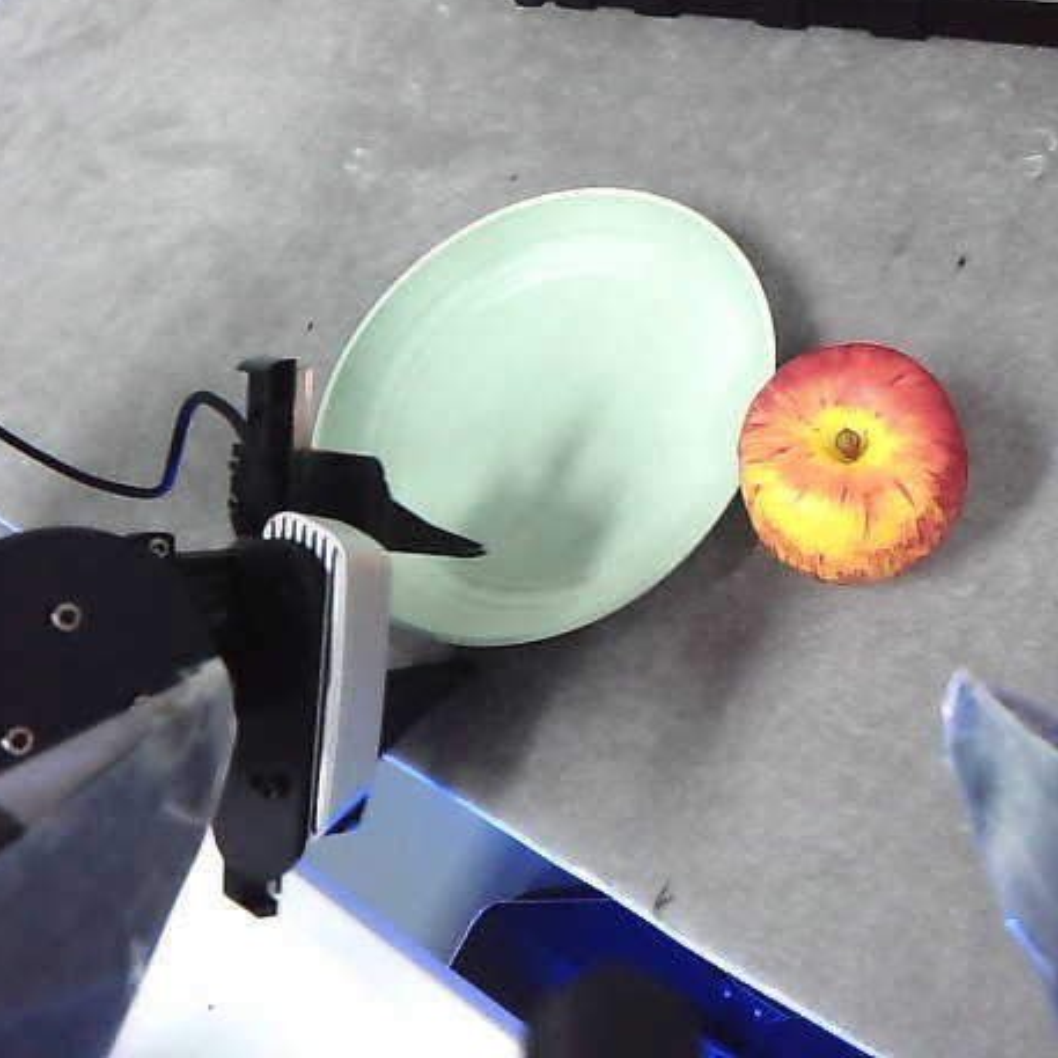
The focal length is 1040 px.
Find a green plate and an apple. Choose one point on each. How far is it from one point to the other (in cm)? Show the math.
Green plate: pixel (549, 385), depth ≈ 43.7 cm
Apple: pixel (853, 461), depth ≈ 30.2 cm
Gap in the image plane ≈ 10.1 cm
Depth gap = 43.7 - 30.2 = 13.5 cm
Total distance = sqrt(gap in the image plane^2 + depth gap^2) = sqrt(10.1^2 + 13.5^2) = 16.9 cm
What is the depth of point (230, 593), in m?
0.258
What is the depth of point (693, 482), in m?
0.388
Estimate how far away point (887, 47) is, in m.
0.439
